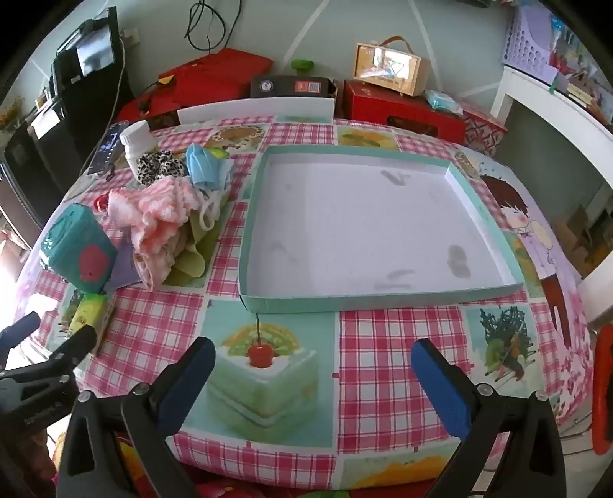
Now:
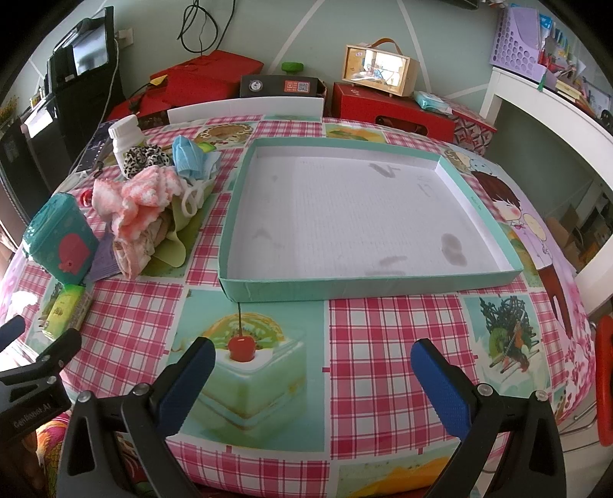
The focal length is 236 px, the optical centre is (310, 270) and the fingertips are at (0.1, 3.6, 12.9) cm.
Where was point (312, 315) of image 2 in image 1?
[324, 326]
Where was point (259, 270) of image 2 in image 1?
[276, 284]
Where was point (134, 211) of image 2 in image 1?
[153, 226]
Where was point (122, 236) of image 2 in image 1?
[143, 251]
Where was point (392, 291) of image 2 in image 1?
[399, 304]
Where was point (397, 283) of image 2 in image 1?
[404, 297]
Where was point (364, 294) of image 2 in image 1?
[372, 306]
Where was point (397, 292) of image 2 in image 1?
[403, 304]
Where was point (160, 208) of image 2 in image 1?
[179, 224]
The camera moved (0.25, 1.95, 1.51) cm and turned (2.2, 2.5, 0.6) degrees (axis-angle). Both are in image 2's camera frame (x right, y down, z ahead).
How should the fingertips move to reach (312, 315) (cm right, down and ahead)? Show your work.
Match in image 1: (324, 326)
Lens distortion: small
Corrected for the turn = (324, 326) rotated by (-2.2, -2.5, -0.6) degrees = (314, 335)
Disparity in y = 335 - 315 = 20 px
Pixels from centre = 335 - 270 = 65 px
Depth = (focal length * move down - pixels from centre * move ahead) / disparity = (236 * 1.95 - 65 * 1.51) / 20 = (460.2 - 98.15) / 20 = 362.05 / 20 = 18.1 cm
Right of the camera = (x - centre x) * depth / focal length = (312 - 310) * 18.1 / 236 = 0.2 cm
Down from the camera = (y - centre y) * depth / focal length = (315 - 270) * 18.1 / 236 = 3.5 cm
From the fingertips = (right, down, depth) - fingertips = (0.2, 3.5, 18.1) - (0.1, 3.6, 12.9) = (0.1, -0.1, 5.2) cm
Would the fingertips close on that exact spot? no
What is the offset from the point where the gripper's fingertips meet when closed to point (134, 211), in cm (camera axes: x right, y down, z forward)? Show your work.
Match in image 1: (153, 226)
Lens distortion: too large to triangulate
Estimated depth ~ 15.4 cm
Right of the camera ~ -15.0 cm
Down from the camera ~ -5.0 cm
From the fingertips = (right, down, depth) - fingertips = (-15.0, -5.0, 15.4) - (0.1, 3.6, 12.9) = (-15.1, -8.6, 2.5) cm
Would the fingertips close on that exact spot? no
